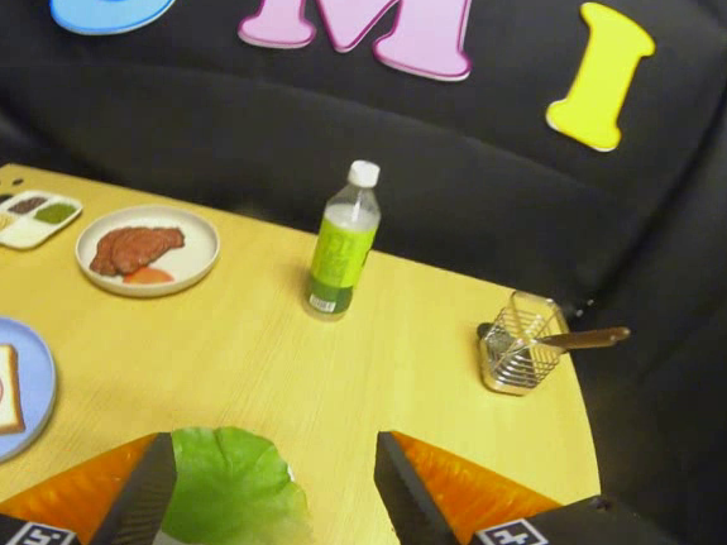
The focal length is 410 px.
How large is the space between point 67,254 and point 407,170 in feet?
1.795

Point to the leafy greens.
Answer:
[233,493]

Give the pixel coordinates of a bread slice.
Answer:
(8, 415)

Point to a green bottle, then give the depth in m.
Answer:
(343, 243), 0.447 m

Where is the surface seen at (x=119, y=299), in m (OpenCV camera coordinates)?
(-0.294, 0.037, 0.440)

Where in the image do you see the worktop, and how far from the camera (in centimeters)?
(248, 373), 40.7 centimeters

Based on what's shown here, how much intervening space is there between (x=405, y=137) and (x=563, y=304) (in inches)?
20.66

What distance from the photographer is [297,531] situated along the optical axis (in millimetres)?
262

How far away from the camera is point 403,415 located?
414mm

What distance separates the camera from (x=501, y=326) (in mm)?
485

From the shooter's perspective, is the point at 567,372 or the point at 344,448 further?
the point at 567,372

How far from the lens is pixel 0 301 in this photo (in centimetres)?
36.1

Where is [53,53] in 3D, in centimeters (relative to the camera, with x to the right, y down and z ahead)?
(-55.7, -49.3, 51.3)

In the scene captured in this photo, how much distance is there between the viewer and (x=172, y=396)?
35.2cm

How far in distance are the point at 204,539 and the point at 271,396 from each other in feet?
0.605

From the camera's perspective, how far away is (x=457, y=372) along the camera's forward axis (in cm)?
49.3

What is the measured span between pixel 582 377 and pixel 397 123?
74.0 centimetres

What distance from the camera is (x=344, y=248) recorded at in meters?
0.450

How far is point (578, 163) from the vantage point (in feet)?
2.076

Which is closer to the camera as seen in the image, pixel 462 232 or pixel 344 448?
pixel 344 448

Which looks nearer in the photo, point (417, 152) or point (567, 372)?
point (567, 372)

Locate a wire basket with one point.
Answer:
(520, 345)
